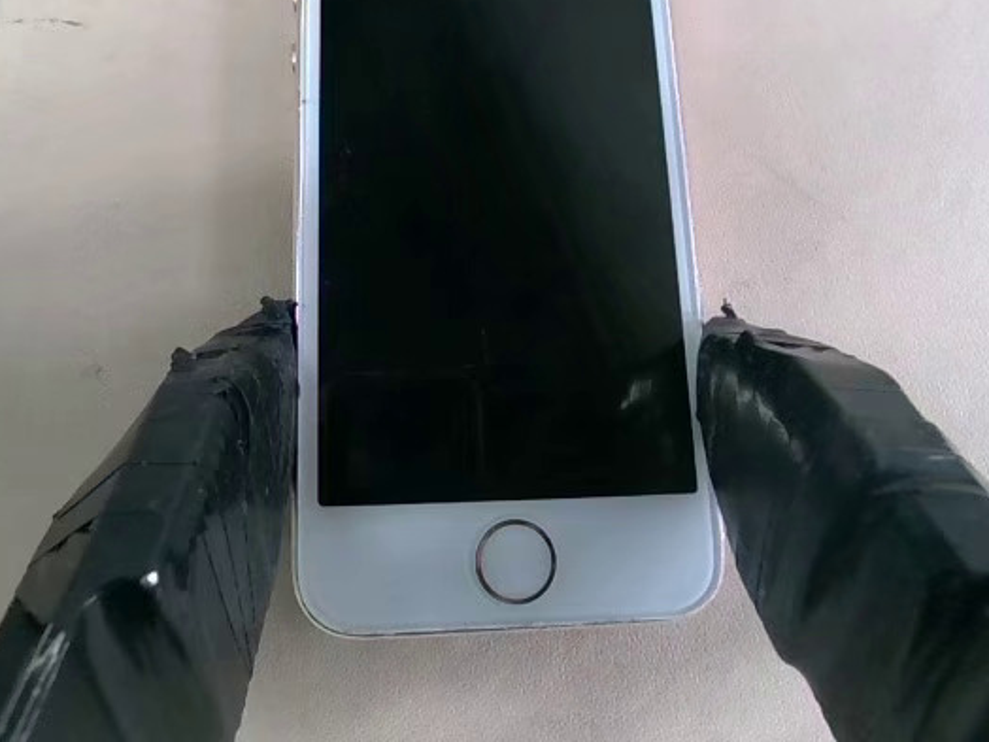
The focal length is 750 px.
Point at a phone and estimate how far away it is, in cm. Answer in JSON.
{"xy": [491, 233], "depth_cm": 10.1}
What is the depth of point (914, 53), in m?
0.123
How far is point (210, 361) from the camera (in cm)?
8.4
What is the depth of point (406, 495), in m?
0.093
